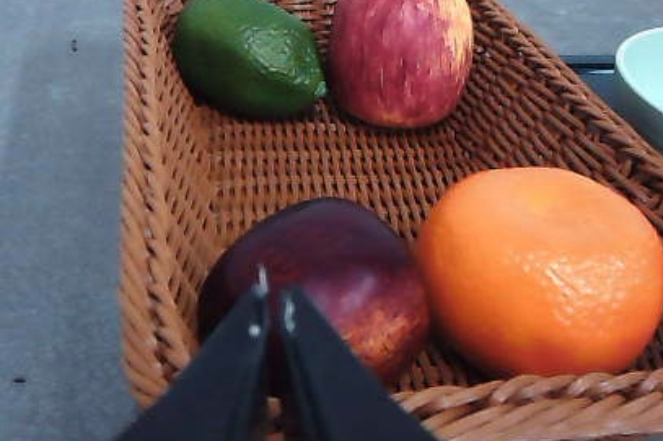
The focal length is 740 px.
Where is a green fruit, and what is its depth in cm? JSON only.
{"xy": [245, 52], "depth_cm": 34.8}
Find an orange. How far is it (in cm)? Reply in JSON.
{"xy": [544, 270], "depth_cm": 21.6}
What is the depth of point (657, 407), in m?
0.180
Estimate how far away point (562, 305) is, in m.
0.212
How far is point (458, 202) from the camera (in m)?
0.246
